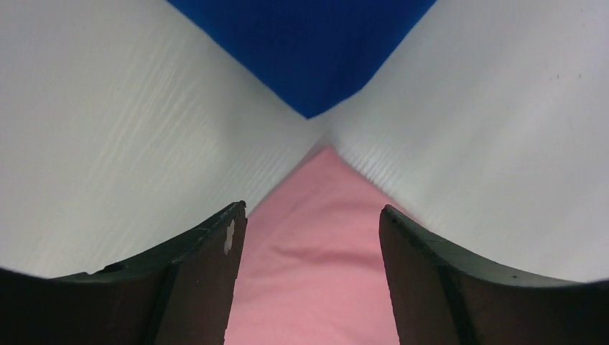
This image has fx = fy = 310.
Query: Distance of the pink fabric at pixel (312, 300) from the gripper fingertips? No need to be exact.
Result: It's 11 cm.
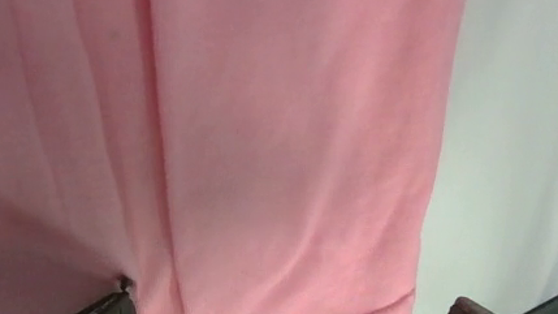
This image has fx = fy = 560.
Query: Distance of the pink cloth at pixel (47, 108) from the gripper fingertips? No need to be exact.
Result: It's 8 cm.
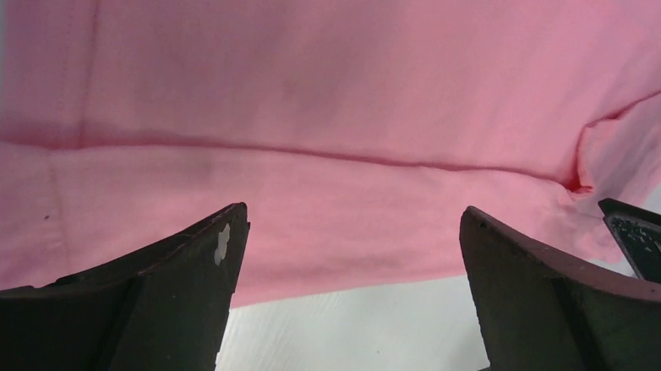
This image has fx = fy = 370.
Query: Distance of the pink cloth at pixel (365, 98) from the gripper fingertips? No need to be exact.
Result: It's 7 cm.
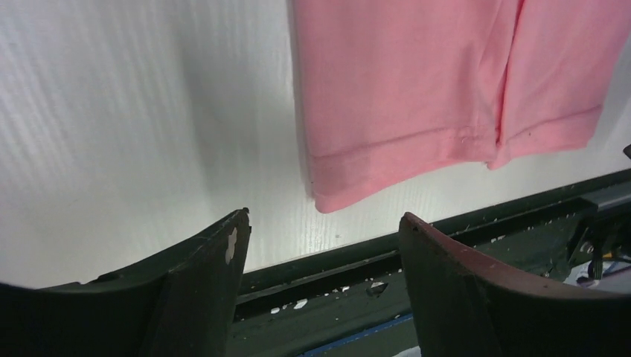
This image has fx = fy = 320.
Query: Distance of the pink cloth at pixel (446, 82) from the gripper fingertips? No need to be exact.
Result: It's 11 cm.
